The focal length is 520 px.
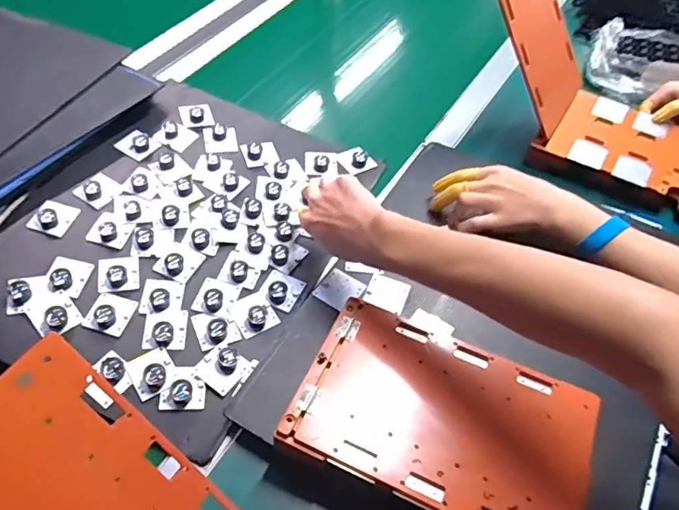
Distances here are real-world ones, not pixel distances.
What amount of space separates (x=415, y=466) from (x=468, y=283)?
0.521 ft

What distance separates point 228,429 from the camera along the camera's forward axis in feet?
1.60

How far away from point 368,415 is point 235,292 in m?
0.23

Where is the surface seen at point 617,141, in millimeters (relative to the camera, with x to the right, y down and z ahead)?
(385, -154, 777)

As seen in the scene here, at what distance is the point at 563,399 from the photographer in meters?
0.47

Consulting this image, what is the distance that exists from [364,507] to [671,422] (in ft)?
0.82

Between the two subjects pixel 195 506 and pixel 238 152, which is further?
pixel 238 152

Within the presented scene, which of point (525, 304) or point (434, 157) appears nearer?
point (525, 304)

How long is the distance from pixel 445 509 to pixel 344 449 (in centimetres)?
9.3

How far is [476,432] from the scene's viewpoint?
44.8 centimetres

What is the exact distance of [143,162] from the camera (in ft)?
2.27

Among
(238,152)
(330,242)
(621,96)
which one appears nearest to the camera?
(330,242)

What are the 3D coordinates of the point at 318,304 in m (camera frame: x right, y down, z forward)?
(-0.025, 0.057, 0.572)

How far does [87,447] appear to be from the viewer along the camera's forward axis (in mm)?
314

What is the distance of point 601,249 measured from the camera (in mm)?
612

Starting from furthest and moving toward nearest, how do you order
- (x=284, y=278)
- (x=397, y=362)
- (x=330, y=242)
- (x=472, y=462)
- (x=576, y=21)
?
1. (x=576, y=21)
2. (x=284, y=278)
3. (x=330, y=242)
4. (x=397, y=362)
5. (x=472, y=462)

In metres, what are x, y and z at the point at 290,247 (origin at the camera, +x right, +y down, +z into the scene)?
(-0.062, -0.006, 0.636)

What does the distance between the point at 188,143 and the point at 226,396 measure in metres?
0.38

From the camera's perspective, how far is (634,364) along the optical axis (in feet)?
1.11

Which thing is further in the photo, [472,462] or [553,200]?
[553,200]

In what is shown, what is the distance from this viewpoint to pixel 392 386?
0.46m

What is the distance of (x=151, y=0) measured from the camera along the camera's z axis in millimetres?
1315

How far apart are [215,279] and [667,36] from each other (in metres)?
0.83
